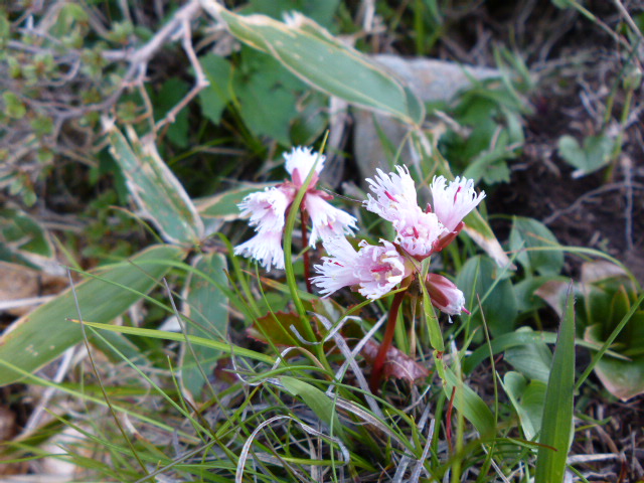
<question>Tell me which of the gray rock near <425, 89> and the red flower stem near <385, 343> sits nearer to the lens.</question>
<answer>the red flower stem</answer>
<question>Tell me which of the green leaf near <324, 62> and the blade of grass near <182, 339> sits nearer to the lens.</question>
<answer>the blade of grass</answer>
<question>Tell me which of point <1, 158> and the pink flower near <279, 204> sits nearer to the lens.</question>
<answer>the pink flower near <279, 204></answer>
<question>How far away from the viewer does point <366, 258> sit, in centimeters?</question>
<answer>24.3cm</answer>
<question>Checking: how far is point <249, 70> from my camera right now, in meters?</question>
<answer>0.420m</answer>
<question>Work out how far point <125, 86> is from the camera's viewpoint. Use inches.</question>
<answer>15.9in</answer>
